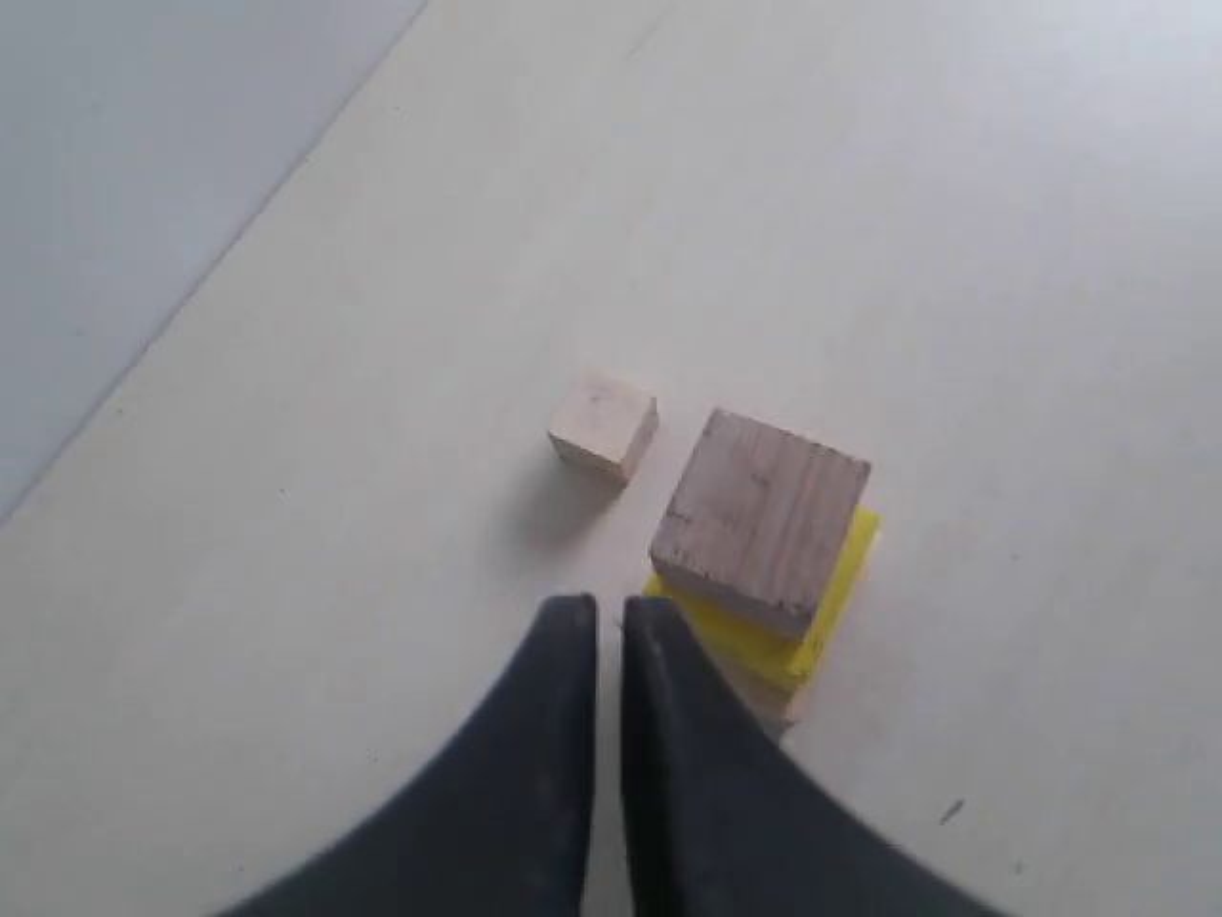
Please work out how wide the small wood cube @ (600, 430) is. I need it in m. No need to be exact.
0.05 metres
